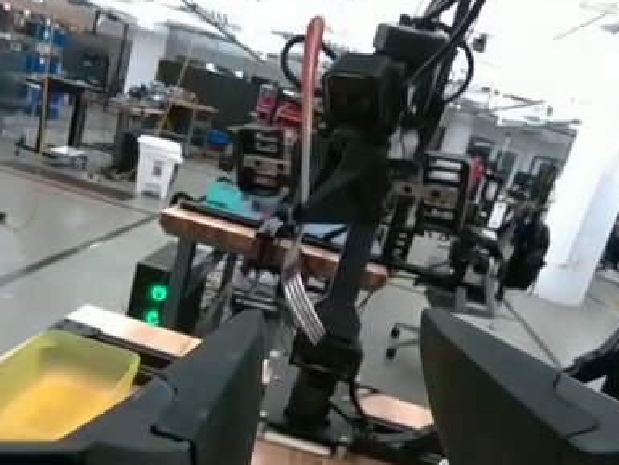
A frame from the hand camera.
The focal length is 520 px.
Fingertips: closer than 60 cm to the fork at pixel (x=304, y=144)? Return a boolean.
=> true
